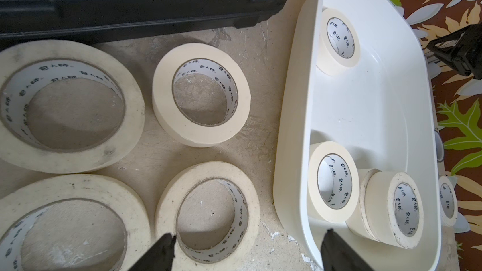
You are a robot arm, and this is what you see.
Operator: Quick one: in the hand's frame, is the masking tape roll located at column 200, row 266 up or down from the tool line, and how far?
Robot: In the gripper's own frame, the vertical correction needed to align with the masking tape roll located at column 200, row 266 is 0.109 metres down.
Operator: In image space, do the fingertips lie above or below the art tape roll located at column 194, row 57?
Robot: The fingertips appear below the art tape roll located at column 194, row 57 in the photo.
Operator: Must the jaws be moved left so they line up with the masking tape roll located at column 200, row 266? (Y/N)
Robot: Y.
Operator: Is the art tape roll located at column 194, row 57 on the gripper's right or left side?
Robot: It's left for the art tape roll located at column 194, row 57.
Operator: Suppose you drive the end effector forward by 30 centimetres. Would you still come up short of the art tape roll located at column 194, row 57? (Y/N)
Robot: N.
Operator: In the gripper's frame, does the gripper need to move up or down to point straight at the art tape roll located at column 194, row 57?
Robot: In the gripper's frame, pointing straight at the art tape roll located at column 194, row 57 requires the gripper to move up.
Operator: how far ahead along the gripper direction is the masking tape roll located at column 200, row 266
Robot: Around 0.054 metres to go.
